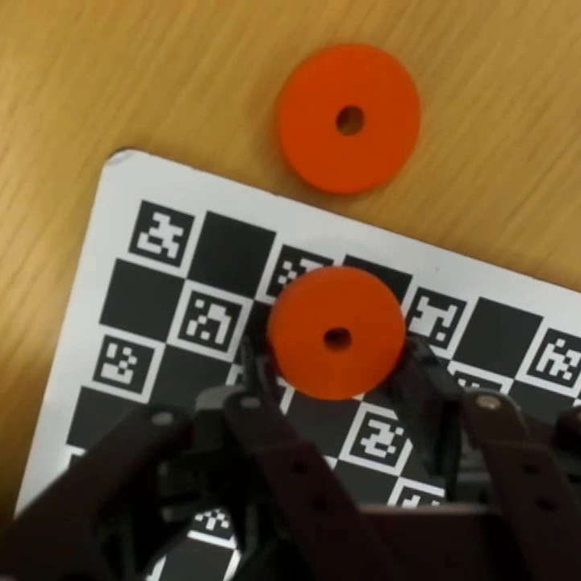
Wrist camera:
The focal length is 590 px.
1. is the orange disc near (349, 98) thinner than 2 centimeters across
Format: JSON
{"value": false}
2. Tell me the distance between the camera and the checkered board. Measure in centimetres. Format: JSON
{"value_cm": 16.2}
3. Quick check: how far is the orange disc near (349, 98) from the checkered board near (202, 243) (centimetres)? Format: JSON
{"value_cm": 5.3}
